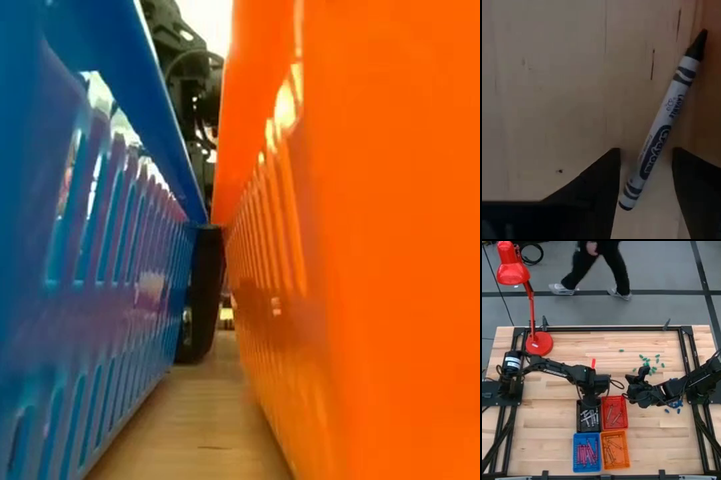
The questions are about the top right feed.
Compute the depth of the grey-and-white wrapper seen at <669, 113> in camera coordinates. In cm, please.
9.4 centimeters

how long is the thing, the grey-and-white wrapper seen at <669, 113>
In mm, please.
77 millimeters

